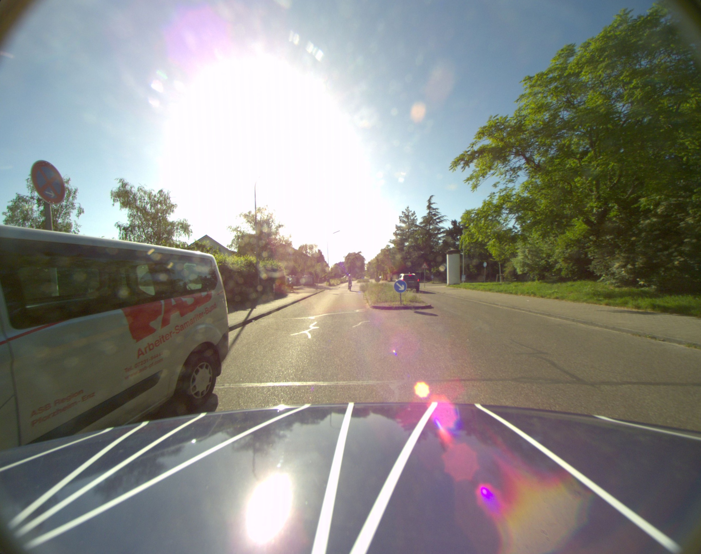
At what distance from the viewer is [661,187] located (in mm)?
11358

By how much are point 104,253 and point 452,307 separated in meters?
13.6

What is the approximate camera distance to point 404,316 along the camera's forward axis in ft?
31.6

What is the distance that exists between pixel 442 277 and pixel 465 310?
5878 cm

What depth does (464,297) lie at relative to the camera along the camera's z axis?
54.7 feet

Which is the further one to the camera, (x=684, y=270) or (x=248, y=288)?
(x=248, y=288)

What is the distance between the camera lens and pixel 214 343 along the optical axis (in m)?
3.45

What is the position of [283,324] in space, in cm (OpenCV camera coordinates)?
(-251, 162, 900)

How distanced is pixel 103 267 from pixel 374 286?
19417 mm

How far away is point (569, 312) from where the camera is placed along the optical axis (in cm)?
976

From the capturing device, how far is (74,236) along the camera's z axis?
108ft

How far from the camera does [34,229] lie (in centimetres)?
3157

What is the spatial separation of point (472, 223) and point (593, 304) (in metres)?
7.01

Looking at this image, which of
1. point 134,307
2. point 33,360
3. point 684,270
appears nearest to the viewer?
point 33,360

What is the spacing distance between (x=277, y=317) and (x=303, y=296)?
8.68 metres

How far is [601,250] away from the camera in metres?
12.1

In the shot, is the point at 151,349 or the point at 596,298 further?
the point at 596,298

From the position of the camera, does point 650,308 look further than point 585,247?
No

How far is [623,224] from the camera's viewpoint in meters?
11.5

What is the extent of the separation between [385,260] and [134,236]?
150ft

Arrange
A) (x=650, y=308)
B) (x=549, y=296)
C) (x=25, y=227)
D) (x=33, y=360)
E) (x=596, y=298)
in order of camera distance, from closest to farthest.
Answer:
(x=33, y=360), (x=650, y=308), (x=596, y=298), (x=549, y=296), (x=25, y=227)

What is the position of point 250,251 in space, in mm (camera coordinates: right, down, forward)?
(-16217, -4539, 39316)

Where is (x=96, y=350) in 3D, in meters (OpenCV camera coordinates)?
(-1.97, 0.54, 1.89)
